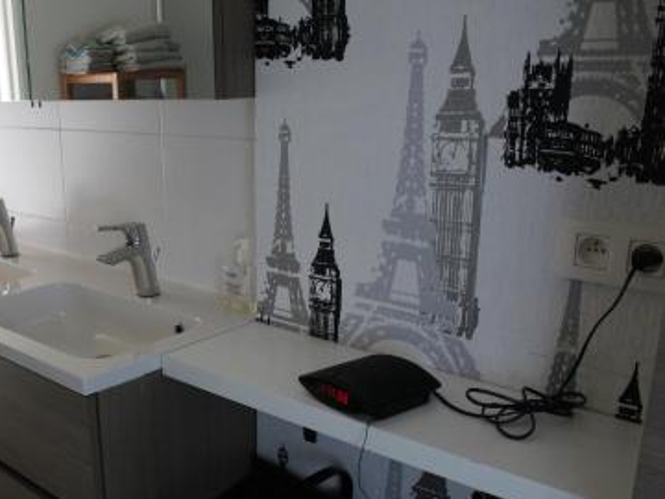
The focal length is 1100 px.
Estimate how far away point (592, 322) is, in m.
1.970
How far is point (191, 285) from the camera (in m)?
2.688
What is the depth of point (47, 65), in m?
2.620
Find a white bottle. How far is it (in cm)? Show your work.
Position in the image: (237, 279)
Edges: (235, 311), (239, 239)
Span in the image = sqrt((239 - 235)^2 + (311 - 239)^2) = 72 px
Real span: about 16.7 cm
Depth = focal length * real span / span in the image = 1100 * 16.7 / 72 = 255.1 cm
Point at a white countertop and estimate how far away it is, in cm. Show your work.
Position in the image: (433, 431)
Edges: (170, 353), (628, 490)
Span in the image = sqrt((628 - 170)^2 + (490 - 353)^2) = 478 px
Real span: about 83.0 cm
Depth = focal length * real span / span in the image = 1100 * 83.0 / 478 = 191.0 cm
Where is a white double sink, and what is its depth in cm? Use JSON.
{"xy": [39, 304], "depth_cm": 275.5}
